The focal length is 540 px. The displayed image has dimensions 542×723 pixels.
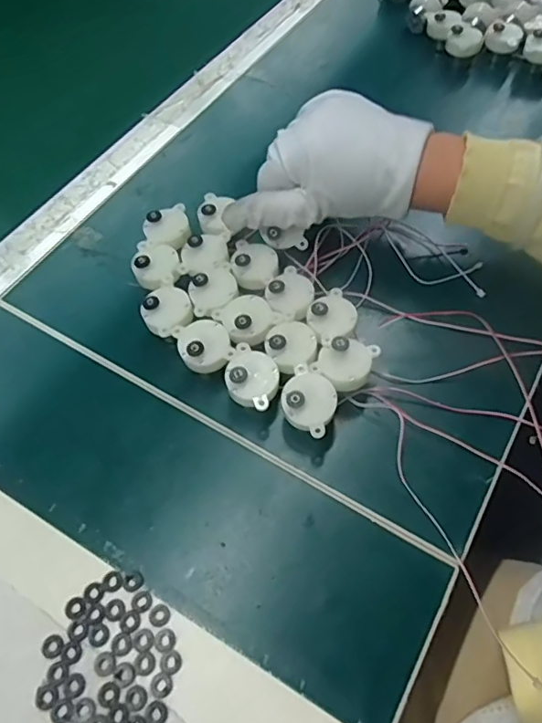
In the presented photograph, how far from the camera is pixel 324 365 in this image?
1.069 ft

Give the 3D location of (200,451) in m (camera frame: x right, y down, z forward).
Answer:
(-0.042, 0.054, 0.329)

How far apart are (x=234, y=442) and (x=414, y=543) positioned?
0.387ft

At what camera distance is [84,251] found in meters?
0.411

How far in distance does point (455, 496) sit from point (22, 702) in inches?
9.57

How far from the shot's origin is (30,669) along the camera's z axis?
27.3 cm

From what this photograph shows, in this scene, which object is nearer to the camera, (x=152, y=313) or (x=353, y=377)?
(x=353, y=377)

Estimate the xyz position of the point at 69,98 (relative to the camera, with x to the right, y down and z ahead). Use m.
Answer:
(-0.335, -0.440, 0.908)

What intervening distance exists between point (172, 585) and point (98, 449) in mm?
94

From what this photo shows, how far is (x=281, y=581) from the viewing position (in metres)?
0.294

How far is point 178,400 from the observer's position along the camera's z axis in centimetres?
34.6

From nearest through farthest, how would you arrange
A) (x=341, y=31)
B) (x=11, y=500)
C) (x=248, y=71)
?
1. (x=11, y=500)
2. (x=248, y=71)
3. (x=341, y=31)

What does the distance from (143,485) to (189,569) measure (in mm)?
56

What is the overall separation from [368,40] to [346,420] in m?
0.424

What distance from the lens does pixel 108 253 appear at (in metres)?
0.410

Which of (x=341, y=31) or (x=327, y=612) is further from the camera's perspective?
(x=341, y=31)

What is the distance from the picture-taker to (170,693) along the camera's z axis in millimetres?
265

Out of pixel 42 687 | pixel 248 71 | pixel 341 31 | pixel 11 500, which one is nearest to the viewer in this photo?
pixel 42 687

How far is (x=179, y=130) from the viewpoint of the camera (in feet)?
1.571

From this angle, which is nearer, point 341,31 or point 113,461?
point 113,461

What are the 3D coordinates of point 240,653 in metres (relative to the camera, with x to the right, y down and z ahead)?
(-0.015, 0.145, 0.273)

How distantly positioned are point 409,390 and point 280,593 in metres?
0.143

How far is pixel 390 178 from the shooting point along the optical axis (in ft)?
1.114
